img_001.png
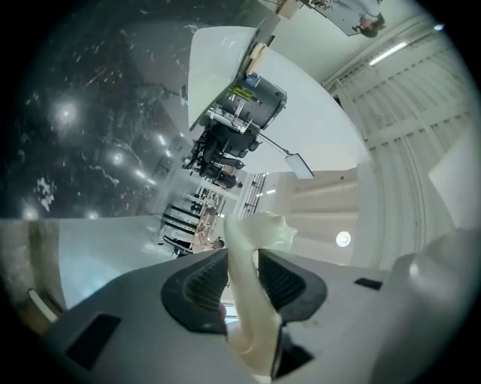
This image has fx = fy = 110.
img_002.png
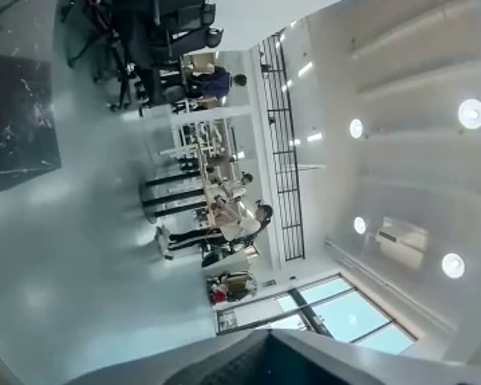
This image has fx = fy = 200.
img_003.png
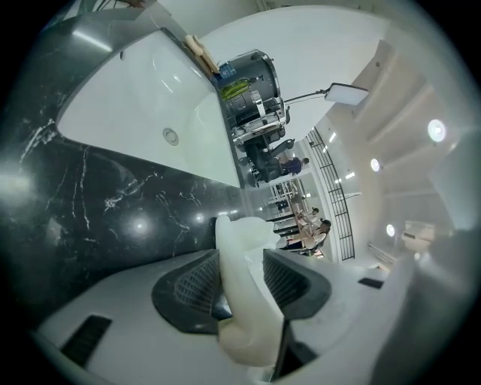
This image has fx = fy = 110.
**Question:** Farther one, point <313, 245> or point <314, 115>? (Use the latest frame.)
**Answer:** point <314, 115>

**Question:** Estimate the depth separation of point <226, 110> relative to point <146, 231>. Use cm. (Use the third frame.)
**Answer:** 31

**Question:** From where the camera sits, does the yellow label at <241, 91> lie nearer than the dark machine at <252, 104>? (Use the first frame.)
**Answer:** Yes.

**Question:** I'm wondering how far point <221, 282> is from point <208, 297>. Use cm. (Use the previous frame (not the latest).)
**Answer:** 60

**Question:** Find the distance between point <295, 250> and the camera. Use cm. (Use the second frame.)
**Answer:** 684

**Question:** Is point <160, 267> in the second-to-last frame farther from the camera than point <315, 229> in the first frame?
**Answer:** No.

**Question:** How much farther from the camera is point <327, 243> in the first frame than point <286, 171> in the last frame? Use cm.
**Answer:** 153

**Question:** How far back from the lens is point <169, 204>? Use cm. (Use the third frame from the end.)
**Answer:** 234

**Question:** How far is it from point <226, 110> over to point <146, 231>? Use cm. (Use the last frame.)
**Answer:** 46

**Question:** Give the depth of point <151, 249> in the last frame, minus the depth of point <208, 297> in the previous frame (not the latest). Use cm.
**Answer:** -529

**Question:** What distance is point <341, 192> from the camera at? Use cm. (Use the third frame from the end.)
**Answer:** 453

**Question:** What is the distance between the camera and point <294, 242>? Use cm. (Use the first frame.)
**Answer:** 596

